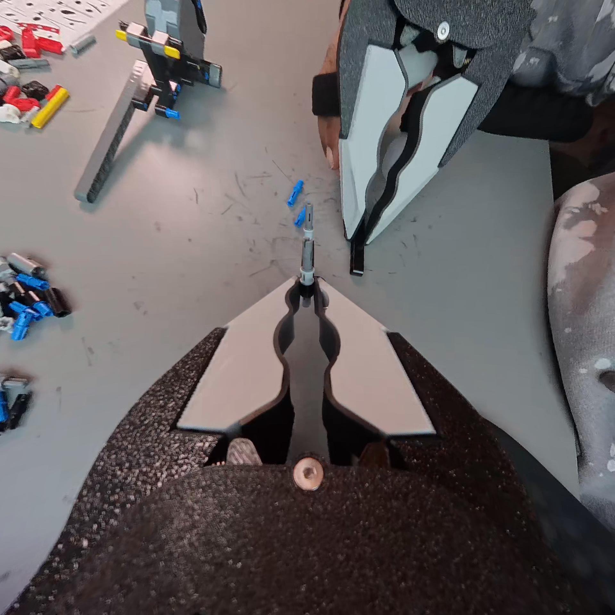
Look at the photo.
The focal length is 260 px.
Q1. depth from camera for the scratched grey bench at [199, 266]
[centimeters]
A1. 17.1 cm

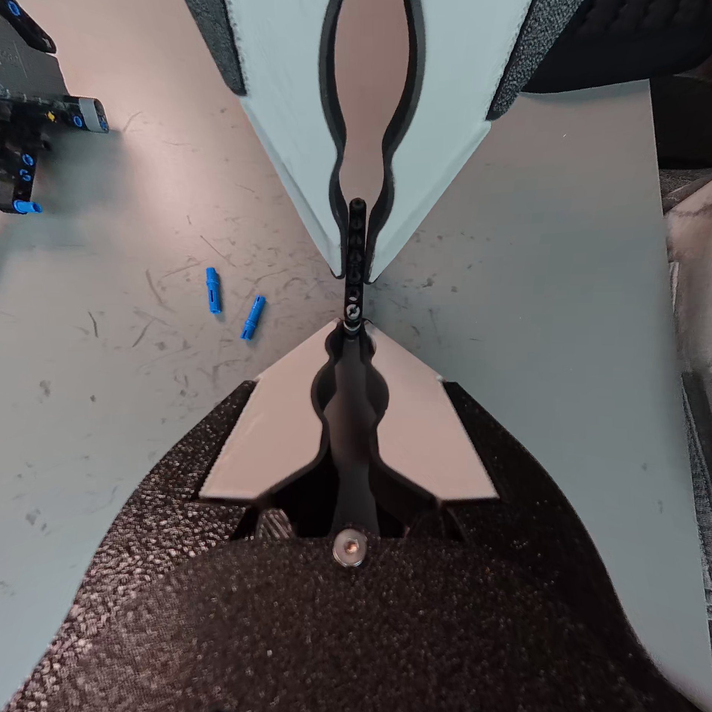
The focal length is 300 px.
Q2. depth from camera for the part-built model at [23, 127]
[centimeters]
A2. 14.6 cm

